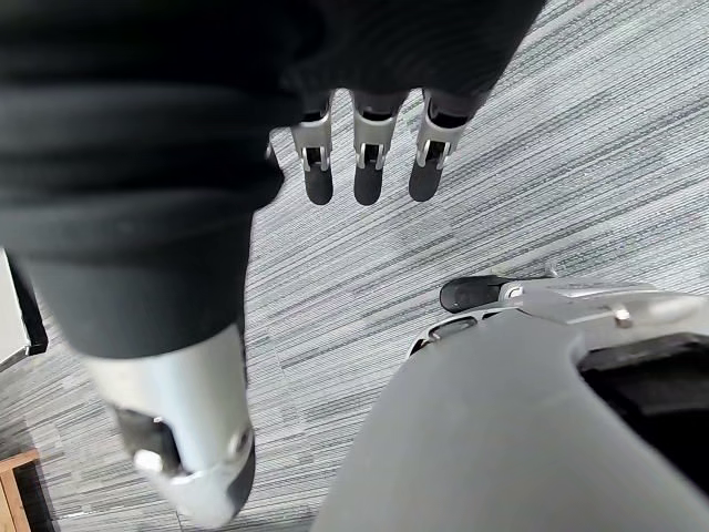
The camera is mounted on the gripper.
> Point (506, 509) is how far from the camera? Answer in centimeters. Return JSON.
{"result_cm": 6.2}
> What's the camera's distance to point (119, 273)? Answer in centimeters. Return JSON.
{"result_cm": 5.1}
> Taking point (141, 220) as the closer one, how much farther is point (507, 94)? Answer in centimeters. Return JSON.
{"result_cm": 49.4}
> Find which of point (172, 140) and point (343, 224) lies farther from the camera. Return JSON.
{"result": "point (343, 224)"}
> How far off is point (690, 303) from whoever took this picture? Answer in centimeters. Return JSON.
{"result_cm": 14.9}
> Determine the distance from point (690, 303) to point (172, 140). Answer in centimeters. Return JSON.
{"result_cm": 20.9}
> Distance from point (507, 94) to point (141, 220)? Answer in centimeters. Return JSON.
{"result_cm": 64.2}
